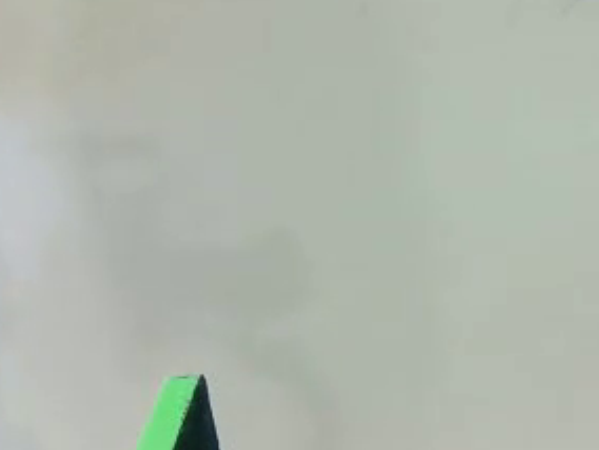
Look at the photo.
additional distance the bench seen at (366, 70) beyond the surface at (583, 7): 66 mm.
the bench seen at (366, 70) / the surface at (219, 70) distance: 99 mm.
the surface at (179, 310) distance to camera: 502 mm.
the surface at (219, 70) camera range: 449 mm.
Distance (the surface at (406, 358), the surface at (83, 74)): 292 mm.
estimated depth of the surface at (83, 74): 513 mm.
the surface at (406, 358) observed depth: 418 mm.
